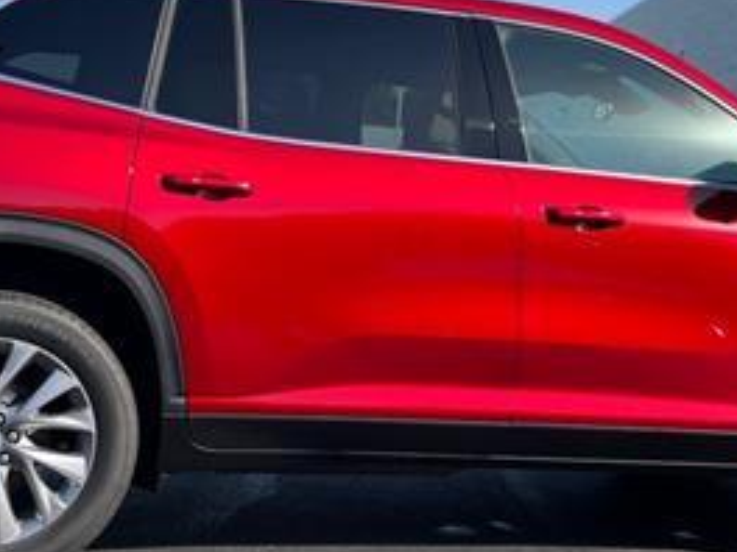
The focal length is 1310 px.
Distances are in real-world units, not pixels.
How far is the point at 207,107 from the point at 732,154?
1820 millimetres

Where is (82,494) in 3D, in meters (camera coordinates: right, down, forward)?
(-0.88, 0.67, 4.00)

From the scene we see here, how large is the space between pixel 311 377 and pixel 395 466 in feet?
1.39

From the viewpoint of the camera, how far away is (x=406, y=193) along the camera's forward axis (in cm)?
414

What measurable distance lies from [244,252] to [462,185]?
2.41 feet

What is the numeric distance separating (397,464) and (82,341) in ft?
3.56

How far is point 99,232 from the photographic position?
12.9 feet

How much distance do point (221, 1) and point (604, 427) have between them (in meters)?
1.88

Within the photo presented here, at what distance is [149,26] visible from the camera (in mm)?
4147

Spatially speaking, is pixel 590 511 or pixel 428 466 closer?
pixel 428 466

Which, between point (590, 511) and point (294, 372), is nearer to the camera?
point (294, 372)

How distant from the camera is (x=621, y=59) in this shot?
4.55 metres

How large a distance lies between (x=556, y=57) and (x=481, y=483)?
2160 mm

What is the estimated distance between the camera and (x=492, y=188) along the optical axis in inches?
166

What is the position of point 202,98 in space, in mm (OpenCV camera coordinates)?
(-525, -560, 4107)

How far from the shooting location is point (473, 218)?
4.17 meters

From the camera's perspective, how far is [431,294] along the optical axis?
417 cm

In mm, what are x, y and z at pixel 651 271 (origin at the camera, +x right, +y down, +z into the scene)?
(926, -15, 4326)

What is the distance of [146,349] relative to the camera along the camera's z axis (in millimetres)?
4177

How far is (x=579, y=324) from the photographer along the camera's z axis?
4290 millimetres

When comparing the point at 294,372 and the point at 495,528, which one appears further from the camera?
the point at 495,528
